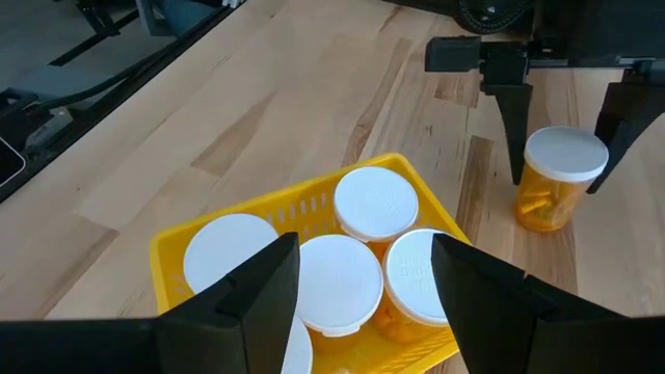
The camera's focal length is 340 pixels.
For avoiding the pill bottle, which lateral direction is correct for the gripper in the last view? left
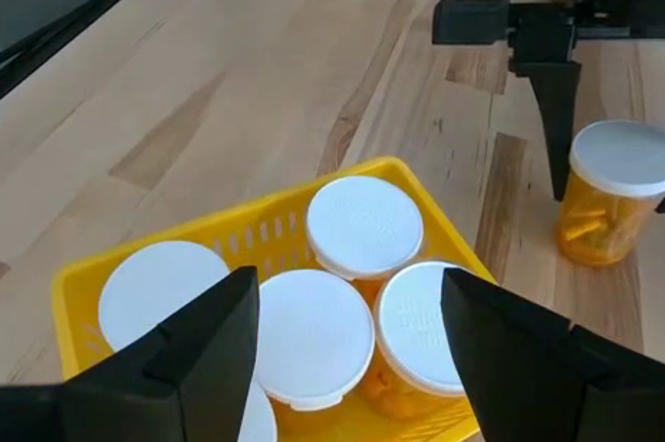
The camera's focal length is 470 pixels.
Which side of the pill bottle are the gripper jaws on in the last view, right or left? left
